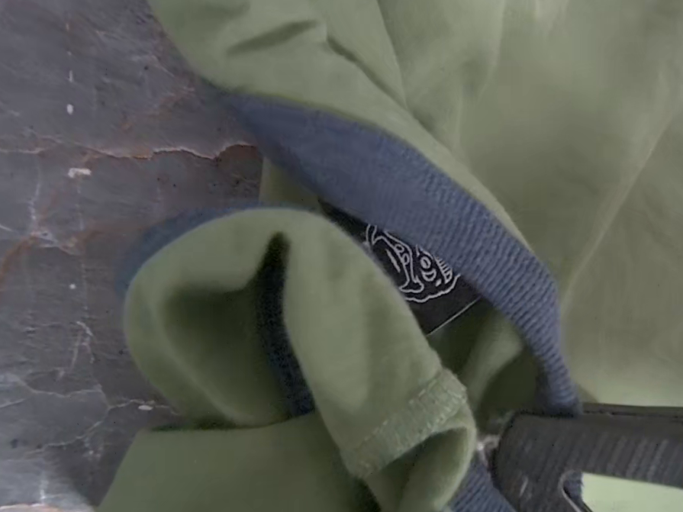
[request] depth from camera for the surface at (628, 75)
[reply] About 19.1 cm from the camera.
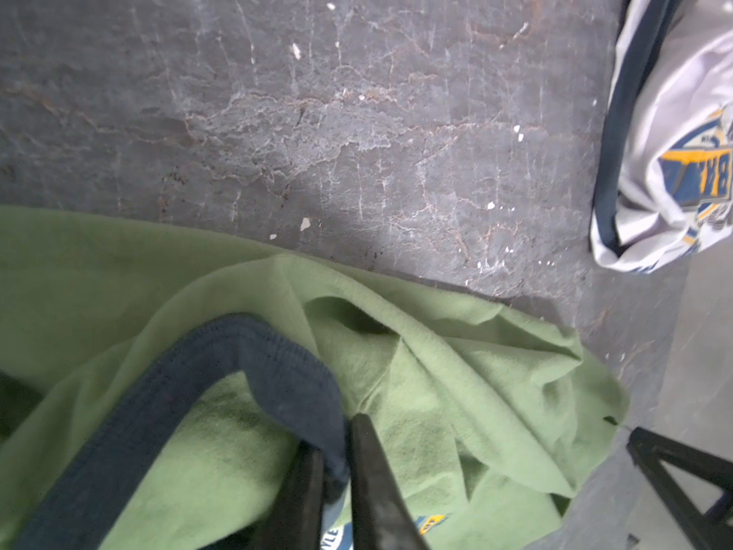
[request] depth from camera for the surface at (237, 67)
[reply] About 11.5 cm from the camera.
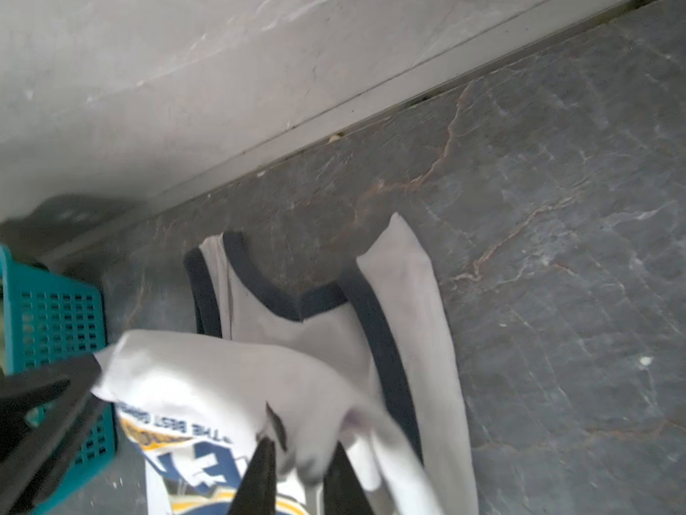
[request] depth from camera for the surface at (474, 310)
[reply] About 20.9 cm from the camera.
